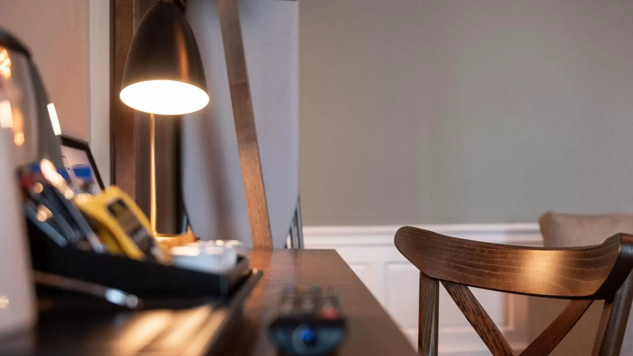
Estimate the distance from the camera to the black tray at column 132, row 271. In m, please.
Answer:
0.77
Estimate the distance from the camera to the desk lamp. In m, please.
Answer:
1.34
Estimate the distance from the camera to pixel column 478, row 276. In m, please.
Answer:
1.16
Estimate the distance from the camera to pixel column 217, row 288. In m, please.
Answer:
0.78
Estimate the distance from the camera to pixel column 182, row 171. In m, please.
Answer:
1.82
Estimate the distance from the camera to pixel column 101, row 105. In m, please.
Answer:
1.51
In the actual world, the black tray at column 132, row 271 is how far from the desk lamp at column 162, row 73 in m?
Answer:
0.67
